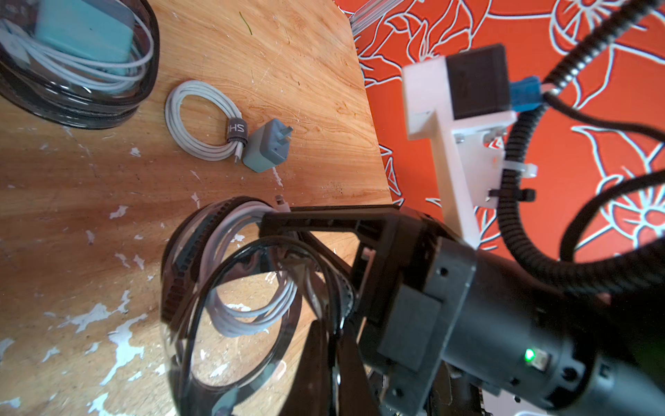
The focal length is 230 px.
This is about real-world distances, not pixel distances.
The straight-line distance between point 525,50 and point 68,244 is 75.9 centimeters.
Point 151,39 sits 17.2 centimeters from the camera.
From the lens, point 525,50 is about 50.7 centimeters away.
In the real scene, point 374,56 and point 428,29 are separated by 15.1 centimeters, point to point.
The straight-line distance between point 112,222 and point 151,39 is 12.8 centimeters.
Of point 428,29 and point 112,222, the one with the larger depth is point 428,29.
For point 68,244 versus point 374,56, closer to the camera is point 68,244.
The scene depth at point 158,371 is 16.1 centimeters.
